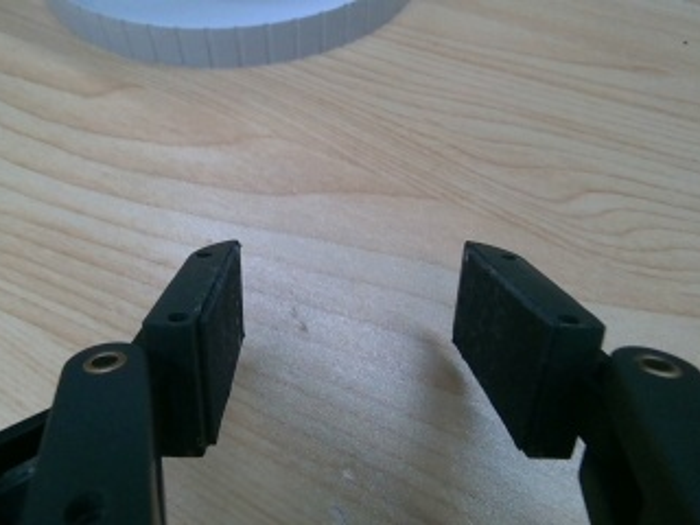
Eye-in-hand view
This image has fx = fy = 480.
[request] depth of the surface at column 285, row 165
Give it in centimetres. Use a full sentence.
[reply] In this image, the depth of the surface at column 285, row 165 is roughly 14.5 cm.
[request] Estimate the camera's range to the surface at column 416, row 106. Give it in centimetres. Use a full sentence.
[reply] From the viewpoint of this photo, the surface at column 416, row 106 is 16.2 cm away.
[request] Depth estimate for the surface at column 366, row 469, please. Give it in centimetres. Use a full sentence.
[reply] The distance between the lens and the surface at column 366, row 469 is 10.1 cm.
